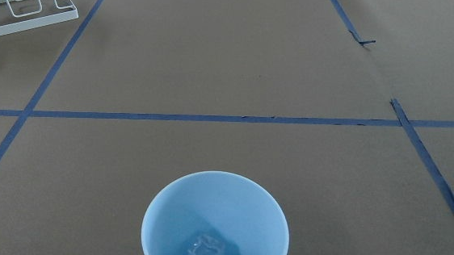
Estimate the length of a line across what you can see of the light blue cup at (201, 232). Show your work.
True span ≈ 7.6 cm
Endpoints: (141, 232), (287, 232)
Span in pixels = 287 − 141 = 146 px
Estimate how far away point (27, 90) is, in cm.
44.0
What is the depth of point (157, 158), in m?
0.350
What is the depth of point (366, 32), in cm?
53.9
